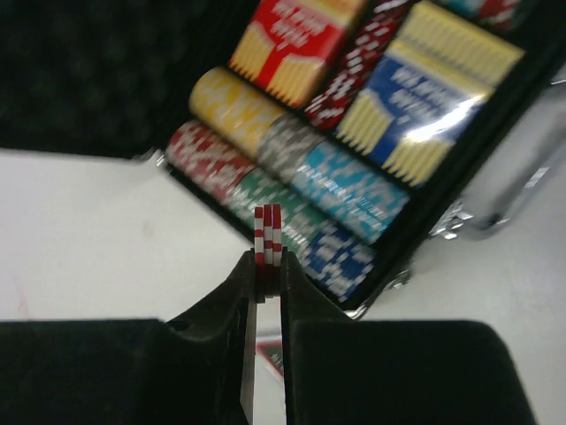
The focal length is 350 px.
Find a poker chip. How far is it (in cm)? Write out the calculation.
Location: (342, 186)
Edge pixels: (305, 161), (391, 221)
Apparent size = √((391 - 305)² + (221 - 161)²) = 105 px
Real size ≈ 6.6 cm
Depth = focal length × real size / apparent size = 350 × 6.6 / 105 = 22.0 cm
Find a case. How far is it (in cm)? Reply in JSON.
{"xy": [99, 74], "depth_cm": 21.9}
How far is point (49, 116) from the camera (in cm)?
21.0
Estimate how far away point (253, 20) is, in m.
0.246
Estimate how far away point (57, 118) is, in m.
0.214
